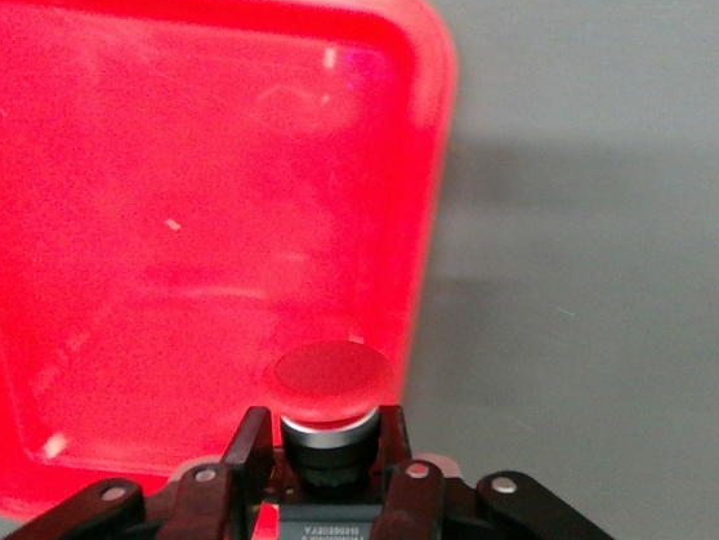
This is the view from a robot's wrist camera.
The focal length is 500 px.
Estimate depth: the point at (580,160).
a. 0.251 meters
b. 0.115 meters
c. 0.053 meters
a
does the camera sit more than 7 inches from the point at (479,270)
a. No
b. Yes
b
